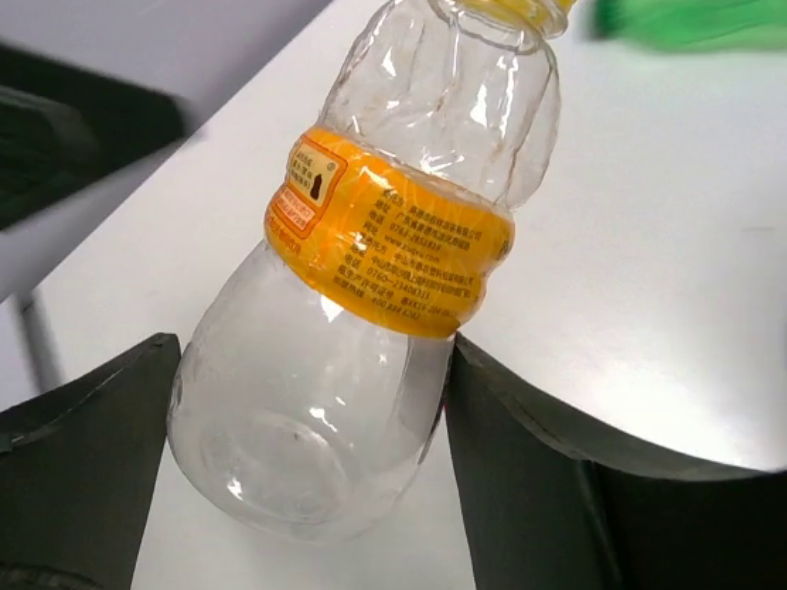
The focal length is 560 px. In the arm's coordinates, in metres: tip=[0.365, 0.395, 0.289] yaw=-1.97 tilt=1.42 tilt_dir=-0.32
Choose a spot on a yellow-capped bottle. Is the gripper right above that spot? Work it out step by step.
Yellow-capped bottle: pixel (391, 251)
Spot straight below the gripper: (311, 347)
Offset right in the image ~ 0.037 m
Offset up in the image ~ 0.000 m
Image right, in the arm's axes = (cos(yaw), sin(yaw)) = (cos(-1.97), sin(-1.97)) = (-0.389, -0.921)
Image up, in the arm's axes = (-sin(yaw), cos(yaw)) = (0.921, -0.389)
Move = offset right * image right + offset up * image up = 0.037 * (-0.389, -0.921) + 0.000 * (0.921, -0.389) = (-0.014, -0.034) m
Target = tip + move = (0.365, 0.395) + (-0.014, -0.034) = (0.351, 0.361) m
Distance to move = sqrt((-0.014)**2 + (-0.034)**2) = 0.037 m
Lined up (within 0.02 m)? 0.037 >= 0.02, so no
